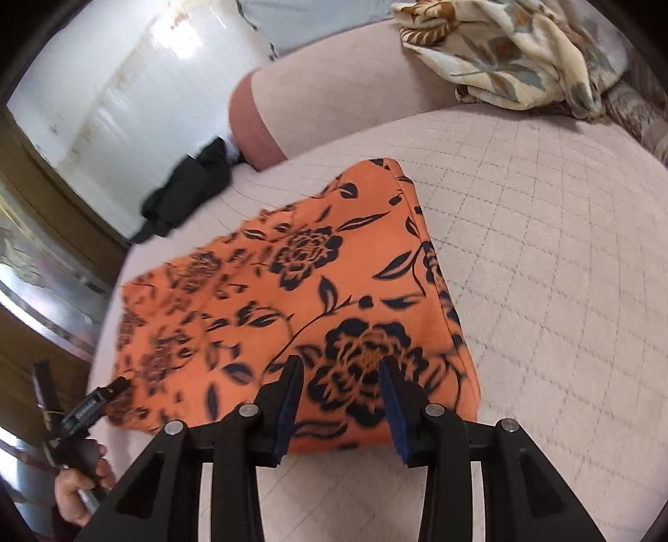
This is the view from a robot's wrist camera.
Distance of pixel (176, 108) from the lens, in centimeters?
53.7 cm from the camera.
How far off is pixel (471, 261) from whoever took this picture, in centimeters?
It's 19.1 cm away.
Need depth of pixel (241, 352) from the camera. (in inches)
I'd estimate 7.3 in.
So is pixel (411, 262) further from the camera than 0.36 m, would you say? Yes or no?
No
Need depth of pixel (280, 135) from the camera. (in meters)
It's about 0.438 m away.
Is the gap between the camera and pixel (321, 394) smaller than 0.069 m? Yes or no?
No
